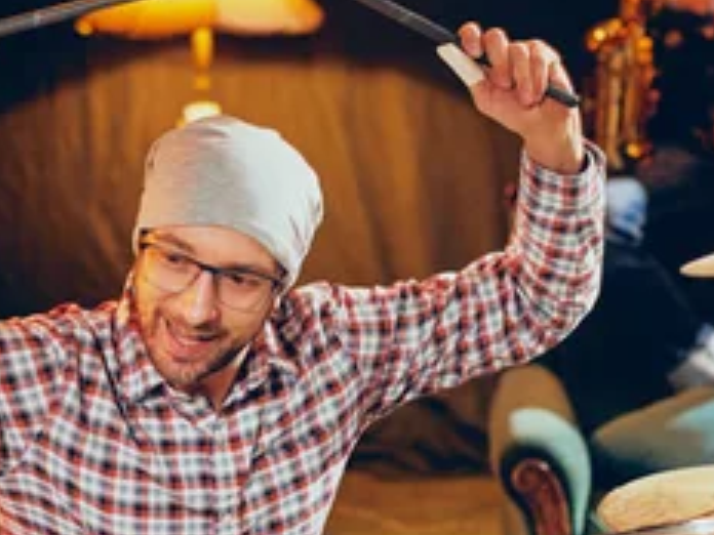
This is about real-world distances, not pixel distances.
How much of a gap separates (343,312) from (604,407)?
1.74m

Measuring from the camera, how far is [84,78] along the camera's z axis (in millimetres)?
5237

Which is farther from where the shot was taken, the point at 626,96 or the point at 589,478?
the point at 626,96

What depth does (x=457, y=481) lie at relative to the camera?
530cm

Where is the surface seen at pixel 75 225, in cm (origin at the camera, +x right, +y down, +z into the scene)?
(-79, -12, 532)

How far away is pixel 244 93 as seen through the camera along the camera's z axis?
5.31 metres

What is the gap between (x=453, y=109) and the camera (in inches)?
212

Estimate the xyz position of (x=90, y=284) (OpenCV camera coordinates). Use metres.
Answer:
(-0.75, 0.05, 5.35)

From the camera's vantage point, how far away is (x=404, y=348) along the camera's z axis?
2.29 meters

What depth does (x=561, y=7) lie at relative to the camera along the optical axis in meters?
5.24

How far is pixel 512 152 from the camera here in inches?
213

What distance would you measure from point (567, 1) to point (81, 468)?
336cm

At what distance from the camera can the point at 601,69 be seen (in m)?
4.39

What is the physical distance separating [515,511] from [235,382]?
1247mm

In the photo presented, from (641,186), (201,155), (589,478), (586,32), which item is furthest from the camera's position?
(586,32)

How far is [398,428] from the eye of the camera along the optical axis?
214 inches

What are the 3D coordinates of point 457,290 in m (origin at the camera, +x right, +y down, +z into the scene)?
(0.12, 0.03, 2.31)

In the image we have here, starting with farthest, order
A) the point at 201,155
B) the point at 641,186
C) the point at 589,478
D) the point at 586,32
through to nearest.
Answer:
the point at 586,32, the point at 641,186, the point at 589,478, the point at 201,155

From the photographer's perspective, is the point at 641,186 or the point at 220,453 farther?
the point at 641,186

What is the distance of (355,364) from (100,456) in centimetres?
34

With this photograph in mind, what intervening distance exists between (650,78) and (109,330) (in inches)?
93.0

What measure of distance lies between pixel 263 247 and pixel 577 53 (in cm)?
329

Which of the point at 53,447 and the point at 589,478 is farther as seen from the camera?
the point at 589,478
